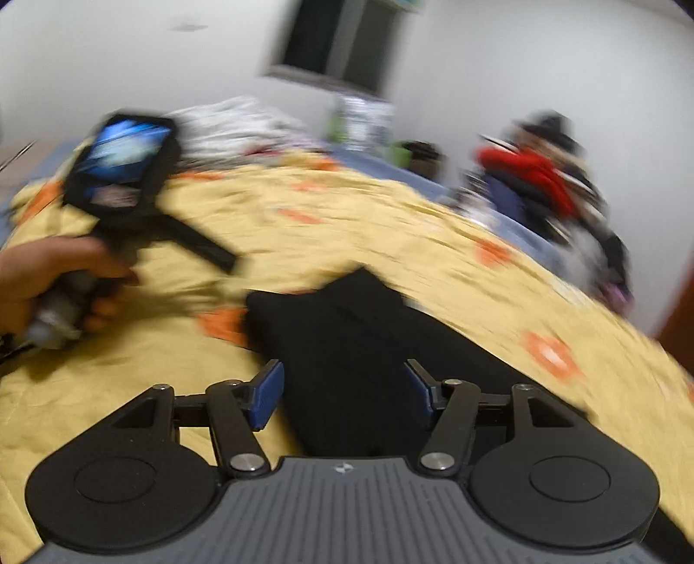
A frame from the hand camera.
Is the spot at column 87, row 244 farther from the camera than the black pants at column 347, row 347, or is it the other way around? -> the black pants at column 347, row 347
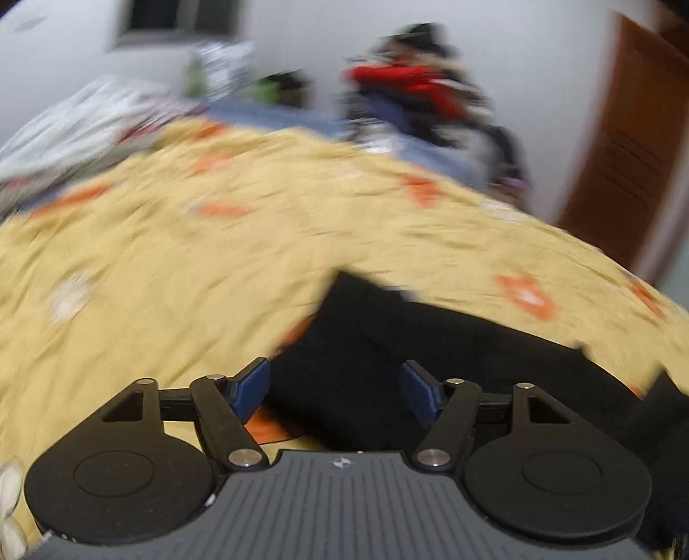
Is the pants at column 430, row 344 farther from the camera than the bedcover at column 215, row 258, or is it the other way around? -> the bedcover
